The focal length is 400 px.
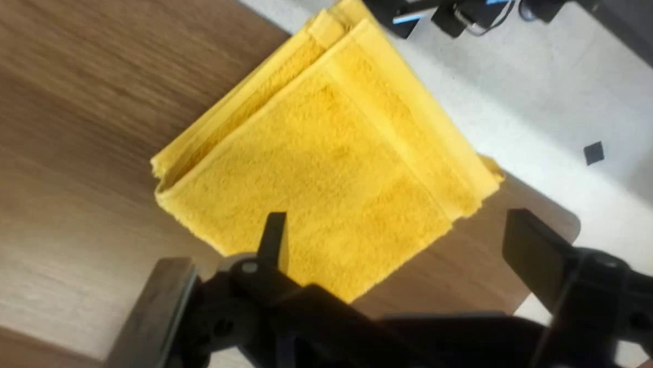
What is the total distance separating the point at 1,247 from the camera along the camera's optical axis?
0.883 ft

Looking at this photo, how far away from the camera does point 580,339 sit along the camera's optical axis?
77 mm

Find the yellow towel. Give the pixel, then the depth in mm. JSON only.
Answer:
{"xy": [331, 157], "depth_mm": 258}

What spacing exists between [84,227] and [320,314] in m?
0.245

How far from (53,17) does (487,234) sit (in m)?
0.331

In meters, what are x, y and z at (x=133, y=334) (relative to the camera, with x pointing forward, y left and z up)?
(0.088, 0.042, -0.032)

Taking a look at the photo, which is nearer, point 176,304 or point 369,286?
point 176,304

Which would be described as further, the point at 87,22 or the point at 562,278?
the point at 87,22

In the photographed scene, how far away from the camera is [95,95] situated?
250mm

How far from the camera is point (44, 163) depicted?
0.840 ft

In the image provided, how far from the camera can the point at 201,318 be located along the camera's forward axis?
109 mm

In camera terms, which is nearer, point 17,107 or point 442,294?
point 17,107

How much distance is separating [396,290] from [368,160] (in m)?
0.127

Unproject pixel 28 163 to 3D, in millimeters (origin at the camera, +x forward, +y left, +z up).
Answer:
(254, 186, 13)

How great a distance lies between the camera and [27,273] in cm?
27.7

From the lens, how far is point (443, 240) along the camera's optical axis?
322 millimetres

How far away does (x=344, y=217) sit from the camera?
0.896 ft

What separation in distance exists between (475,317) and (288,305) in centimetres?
4.4
